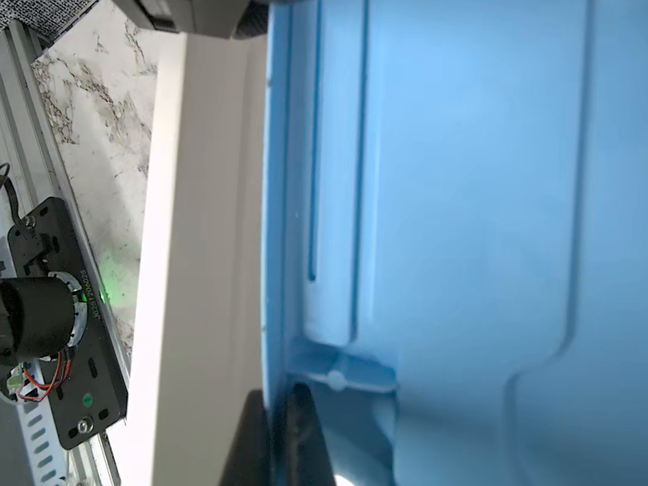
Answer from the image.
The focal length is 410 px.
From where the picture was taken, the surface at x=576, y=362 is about 8.5 cm away.
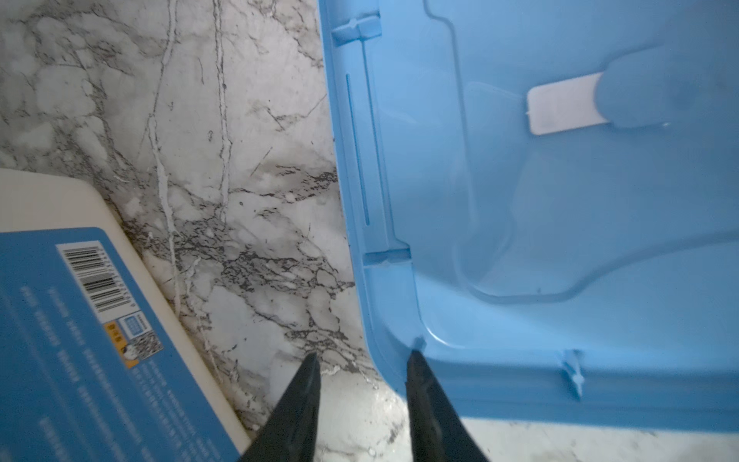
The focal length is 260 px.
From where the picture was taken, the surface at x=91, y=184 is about 18.6 cm away.
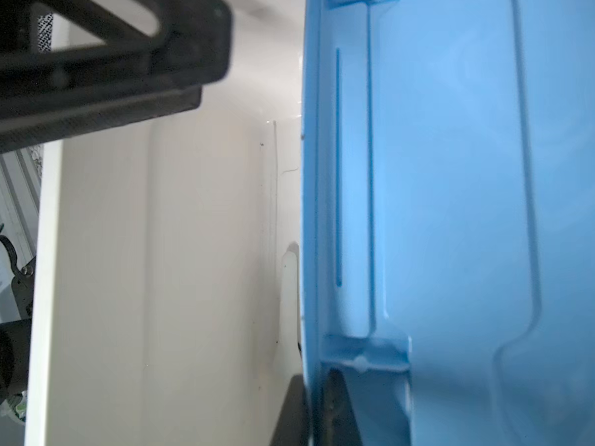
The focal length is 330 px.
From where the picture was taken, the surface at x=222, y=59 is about 7.2 cm away.
